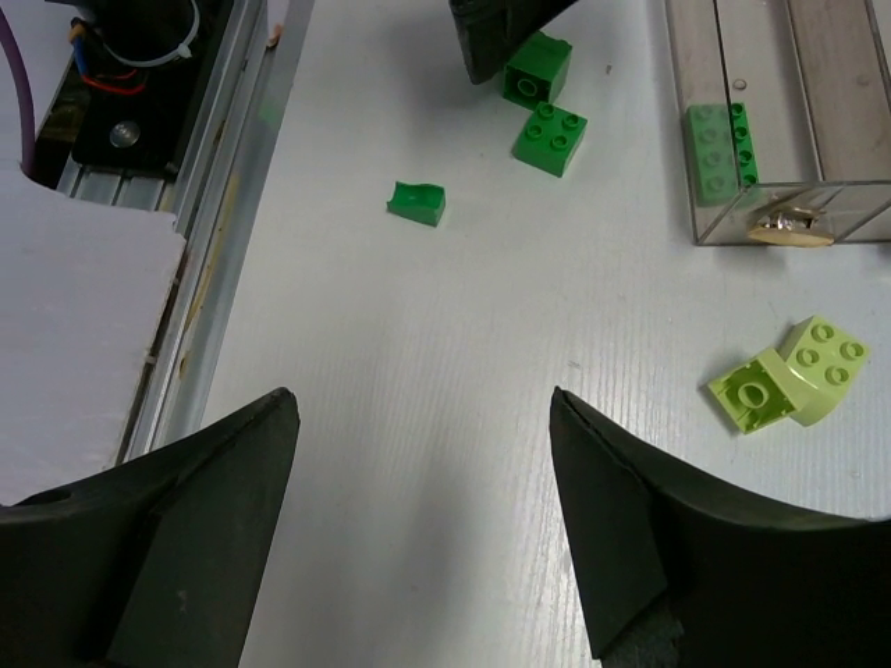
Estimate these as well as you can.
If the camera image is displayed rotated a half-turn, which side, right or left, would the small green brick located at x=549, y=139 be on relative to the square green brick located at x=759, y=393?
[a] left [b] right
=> b
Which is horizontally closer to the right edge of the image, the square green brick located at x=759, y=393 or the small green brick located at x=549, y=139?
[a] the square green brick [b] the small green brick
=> a
